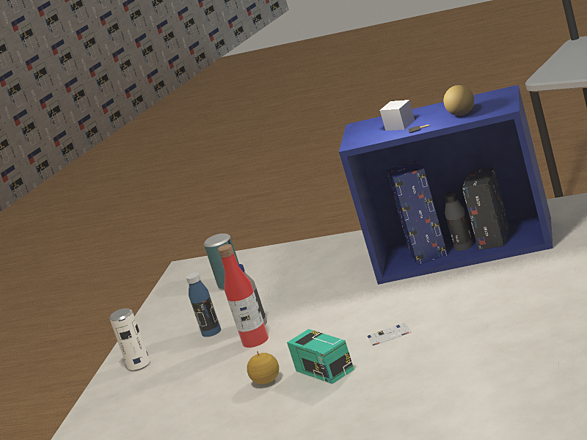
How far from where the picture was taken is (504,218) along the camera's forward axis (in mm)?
3566

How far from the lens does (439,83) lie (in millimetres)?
6821

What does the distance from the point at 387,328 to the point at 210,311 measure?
1.424 ft

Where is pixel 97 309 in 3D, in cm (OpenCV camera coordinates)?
(-69.0, 31.7, 557.9)

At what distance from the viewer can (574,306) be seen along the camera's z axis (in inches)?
125.70

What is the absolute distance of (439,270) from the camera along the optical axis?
352.6 centimetres

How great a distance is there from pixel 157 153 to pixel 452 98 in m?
3.779

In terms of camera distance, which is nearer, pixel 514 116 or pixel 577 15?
pixel 514 116

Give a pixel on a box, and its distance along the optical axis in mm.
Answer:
(486, 208), 3491 mm

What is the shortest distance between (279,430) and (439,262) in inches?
26.28

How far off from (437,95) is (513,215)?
121.71 inches

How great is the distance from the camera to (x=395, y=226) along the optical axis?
12.092ft

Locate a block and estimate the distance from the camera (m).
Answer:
(397, 115), 3.448 m

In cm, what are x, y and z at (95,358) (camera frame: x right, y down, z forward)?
(-65.1, 45.5, 520.3)

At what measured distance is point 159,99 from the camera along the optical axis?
7.841m

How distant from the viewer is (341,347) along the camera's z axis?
3.183 metres

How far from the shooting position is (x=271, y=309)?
360.2 cm

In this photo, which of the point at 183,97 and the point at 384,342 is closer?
the point at 384,342

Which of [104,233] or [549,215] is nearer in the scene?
[549,215]
